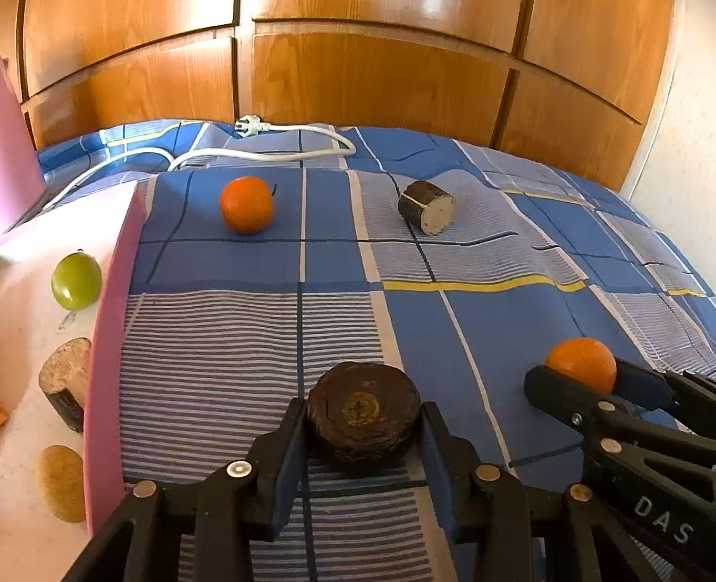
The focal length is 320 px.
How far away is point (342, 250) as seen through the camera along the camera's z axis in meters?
0.20

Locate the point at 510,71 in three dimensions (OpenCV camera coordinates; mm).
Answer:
(226, -340, 365)

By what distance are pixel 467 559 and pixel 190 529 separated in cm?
8.6

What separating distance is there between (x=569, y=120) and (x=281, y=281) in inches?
22.22

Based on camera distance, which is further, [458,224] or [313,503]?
[458,224]

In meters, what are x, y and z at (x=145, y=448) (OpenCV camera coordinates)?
(-0.082, 0.058, 0.093)

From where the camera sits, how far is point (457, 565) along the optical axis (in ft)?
0.24

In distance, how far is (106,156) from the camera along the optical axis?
0.33 meters

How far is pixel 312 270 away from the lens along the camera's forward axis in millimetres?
184

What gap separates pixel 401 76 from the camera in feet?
1.21

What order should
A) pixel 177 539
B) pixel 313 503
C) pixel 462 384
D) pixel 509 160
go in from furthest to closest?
pixel 509 160, pixel 462 384, pixel 313 503, pixel 177 539

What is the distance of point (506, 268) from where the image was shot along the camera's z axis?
7.91 inches

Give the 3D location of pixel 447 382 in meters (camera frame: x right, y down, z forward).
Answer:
(0.039, 0.040, 0.134)

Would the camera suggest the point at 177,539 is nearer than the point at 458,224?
Yes

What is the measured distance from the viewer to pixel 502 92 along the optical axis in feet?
1.28

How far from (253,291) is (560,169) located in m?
0.53

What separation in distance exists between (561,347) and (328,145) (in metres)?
0.30

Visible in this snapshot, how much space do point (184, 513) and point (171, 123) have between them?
1.484 ft

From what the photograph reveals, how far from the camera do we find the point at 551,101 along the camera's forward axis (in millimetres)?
396

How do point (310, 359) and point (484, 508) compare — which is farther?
point (310, 359)

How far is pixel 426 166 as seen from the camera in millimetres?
308

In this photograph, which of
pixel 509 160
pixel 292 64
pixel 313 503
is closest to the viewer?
pixel 313 503

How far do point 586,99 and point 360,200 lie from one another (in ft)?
1.66
